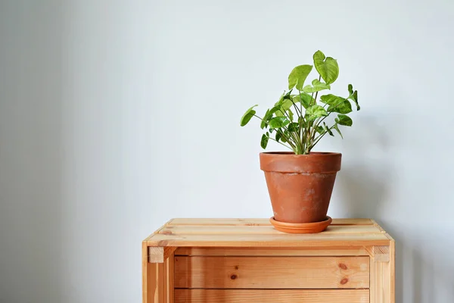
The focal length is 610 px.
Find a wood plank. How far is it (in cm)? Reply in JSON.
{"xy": [271, 239], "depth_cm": 113.2}
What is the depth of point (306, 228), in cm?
116.0
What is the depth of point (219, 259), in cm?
133.3
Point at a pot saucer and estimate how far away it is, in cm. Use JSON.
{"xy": [301, 226], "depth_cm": 116.0}
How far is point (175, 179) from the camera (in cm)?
136.1
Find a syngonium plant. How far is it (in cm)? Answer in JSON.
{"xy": [311, 113], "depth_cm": 112.9}
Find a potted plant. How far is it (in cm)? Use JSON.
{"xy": [301, 137], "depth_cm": 120.0}
